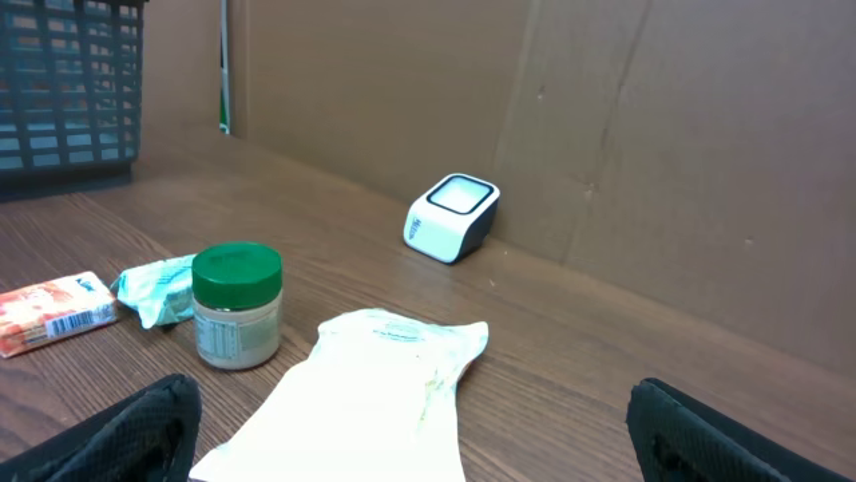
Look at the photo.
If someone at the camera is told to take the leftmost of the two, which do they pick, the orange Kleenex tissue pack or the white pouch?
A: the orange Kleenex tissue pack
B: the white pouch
A
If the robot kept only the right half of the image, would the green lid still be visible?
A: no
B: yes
A
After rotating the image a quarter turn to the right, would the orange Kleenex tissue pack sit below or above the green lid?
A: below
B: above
B
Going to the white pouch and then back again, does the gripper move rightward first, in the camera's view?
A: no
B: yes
A
